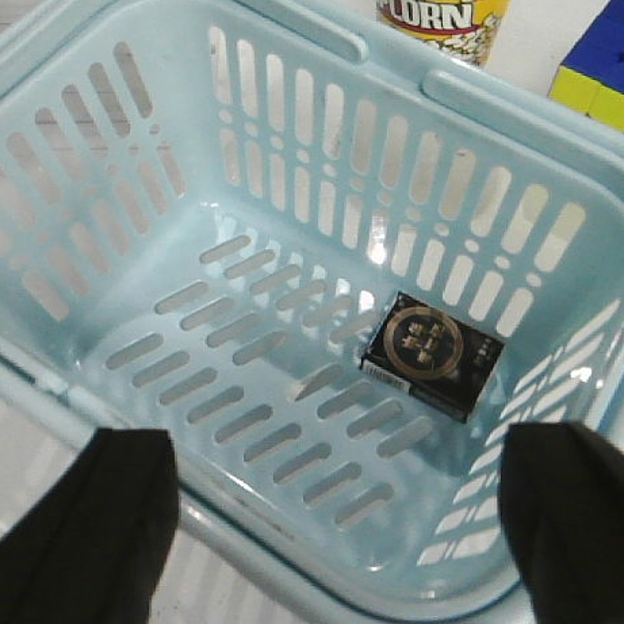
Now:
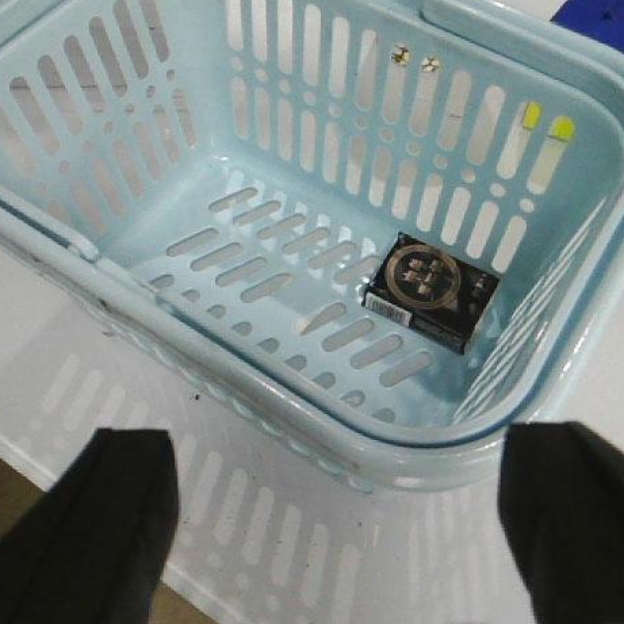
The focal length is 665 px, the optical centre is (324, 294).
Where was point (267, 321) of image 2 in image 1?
[260, 385]
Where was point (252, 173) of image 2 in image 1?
[244, 221]
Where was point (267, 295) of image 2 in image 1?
[260, 356]
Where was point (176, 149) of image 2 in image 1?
[164, 200]
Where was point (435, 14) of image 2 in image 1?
[435, 91]
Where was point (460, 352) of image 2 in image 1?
[462, 421]
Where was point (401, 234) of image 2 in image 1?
[400, 294]
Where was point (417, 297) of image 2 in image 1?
[417, 365]
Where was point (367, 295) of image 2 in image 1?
[365, 361]
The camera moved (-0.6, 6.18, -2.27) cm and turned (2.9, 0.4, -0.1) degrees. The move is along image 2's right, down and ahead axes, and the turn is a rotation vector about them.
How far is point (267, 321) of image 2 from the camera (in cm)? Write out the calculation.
In image 1: (260, 385)
Lens distortion: small
Corrected for the turn = (260, 385) rotated by (-2.9, -0.4, 0.1) degrees = (255, 420)
Parallax in y = 420 - 321 = 99 px
Pixels from centre = 420 - 294 = 126 px
Depth = (focal length · move down - pixels from centre · move ahead) / parallax = (665 · 6.18 - 126 · (-2.27)) / 99 = (4109.7 - (-286.02)) / 99 = 4395.72 / 99 = 44.4 cm
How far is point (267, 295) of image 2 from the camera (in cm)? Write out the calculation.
In image 1: (260, 356)
Lens distortion: small
Corrected for the turn = (260, 356) rotated by (-2.9, -0.4, 0.1) degrees = (255, 390)
Parallax in y = 390 - 295 = 95 px
Pixels from centre = 390 - 294 = 96 px
Depth = (focal length · move down - pixels from centre · move ahead) / parallax = (665 · 6.18 - 96 · (-2.27)) / 95 = (4109.7 - (-217.92)) / 95 = 4327.62 / 95 = 45.6 cm
